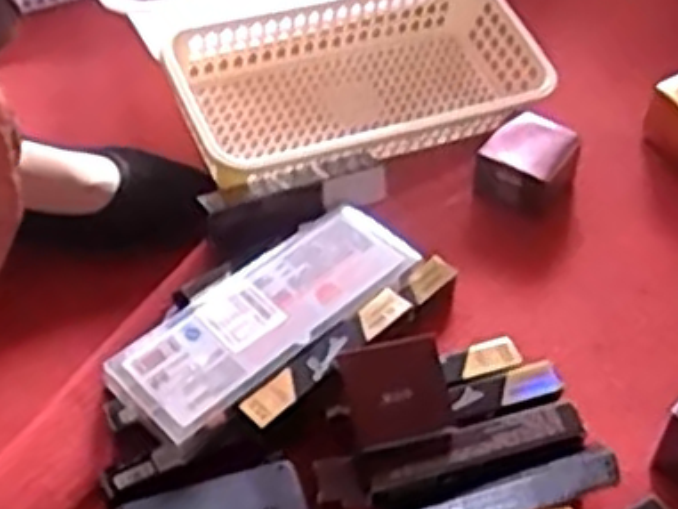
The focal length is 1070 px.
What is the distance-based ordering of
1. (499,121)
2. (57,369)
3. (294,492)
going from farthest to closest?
(499,121) > (57,369) > (294,492)

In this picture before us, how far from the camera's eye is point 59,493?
0.59 meters

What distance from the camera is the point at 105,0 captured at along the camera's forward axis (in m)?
0.80

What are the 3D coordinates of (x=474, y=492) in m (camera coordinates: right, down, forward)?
(0.071, 0.125, 0.570)

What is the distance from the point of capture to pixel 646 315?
0.71 meters

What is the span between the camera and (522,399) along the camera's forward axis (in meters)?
0.61

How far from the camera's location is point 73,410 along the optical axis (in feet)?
2.05

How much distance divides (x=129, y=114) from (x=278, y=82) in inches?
4.88

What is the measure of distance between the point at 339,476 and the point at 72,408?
0.17m

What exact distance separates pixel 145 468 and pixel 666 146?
17.09 inches

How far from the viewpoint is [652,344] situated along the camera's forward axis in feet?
2.25

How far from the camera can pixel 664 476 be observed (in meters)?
0.61

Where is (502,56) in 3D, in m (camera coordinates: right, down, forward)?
(0.123, -0.149, 0.806)

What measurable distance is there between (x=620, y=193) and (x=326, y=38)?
0.796ft

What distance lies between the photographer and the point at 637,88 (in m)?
0.83

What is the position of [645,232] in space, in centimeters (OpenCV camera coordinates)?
(21.4, -1.6, 75.9)

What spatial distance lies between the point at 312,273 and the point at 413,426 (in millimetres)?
127

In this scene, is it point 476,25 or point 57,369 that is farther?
point 476,25

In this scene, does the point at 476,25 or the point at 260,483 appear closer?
the point at 260,483

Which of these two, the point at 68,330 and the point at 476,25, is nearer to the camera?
the point at 68,330

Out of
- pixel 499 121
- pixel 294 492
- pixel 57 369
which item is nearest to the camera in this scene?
pixel 294 492

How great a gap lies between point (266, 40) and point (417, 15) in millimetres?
129

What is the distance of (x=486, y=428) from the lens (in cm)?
58.3
